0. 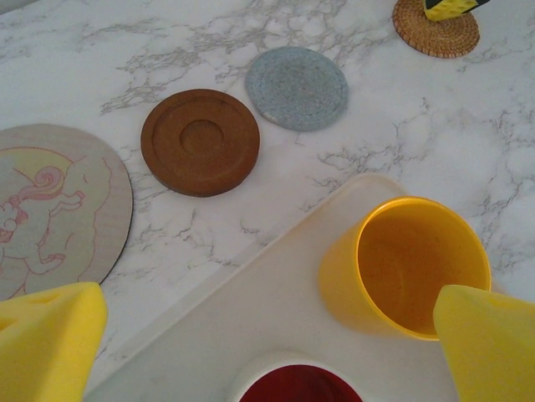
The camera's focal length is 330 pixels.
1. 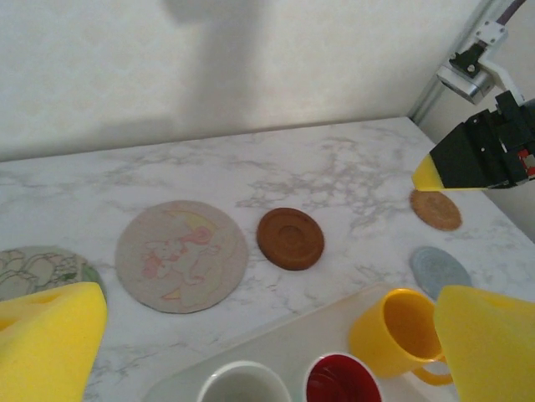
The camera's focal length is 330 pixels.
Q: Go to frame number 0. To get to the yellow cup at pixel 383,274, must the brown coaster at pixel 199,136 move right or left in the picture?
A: right
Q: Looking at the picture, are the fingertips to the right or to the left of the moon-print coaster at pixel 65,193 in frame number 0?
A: right
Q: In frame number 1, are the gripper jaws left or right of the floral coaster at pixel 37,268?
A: right
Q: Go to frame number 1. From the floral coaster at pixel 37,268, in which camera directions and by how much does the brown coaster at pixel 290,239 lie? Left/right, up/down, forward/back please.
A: right: 0.321 m; up: 0.024 m; forward: 0.111 m
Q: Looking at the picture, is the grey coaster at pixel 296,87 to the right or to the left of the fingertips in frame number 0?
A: right
